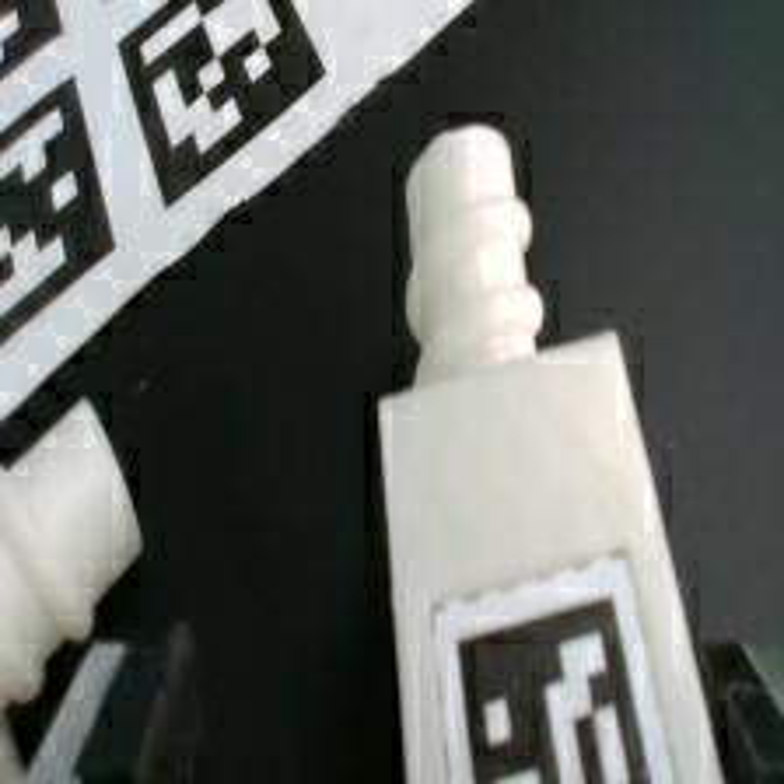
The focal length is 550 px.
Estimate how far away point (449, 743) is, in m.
0.068
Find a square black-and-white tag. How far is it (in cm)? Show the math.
Position in the image: (547, 680)
Opposite edges: (445, 710), (647, 668)
Apparent size = √((647 - 445)² + (710 - 668)²) = 206 px
Physical size ≈ 2.5 cm
Depth = focal length × physical size / apparent size = 550 × 2.5 / 206 = 6.7 cm
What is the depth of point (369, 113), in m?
0.148
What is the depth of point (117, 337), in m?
0.134
